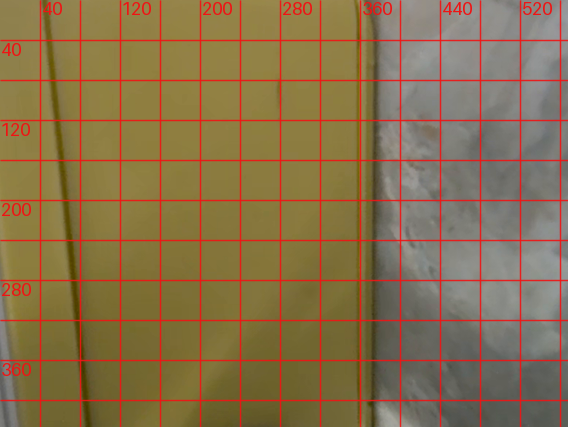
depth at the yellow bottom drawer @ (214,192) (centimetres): 9
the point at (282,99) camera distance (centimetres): 9
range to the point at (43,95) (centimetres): 7
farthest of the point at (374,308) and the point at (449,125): point at (374,308)
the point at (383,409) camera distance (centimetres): 11
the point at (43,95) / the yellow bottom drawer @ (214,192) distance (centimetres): 3
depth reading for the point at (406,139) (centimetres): 10
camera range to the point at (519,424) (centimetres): 8
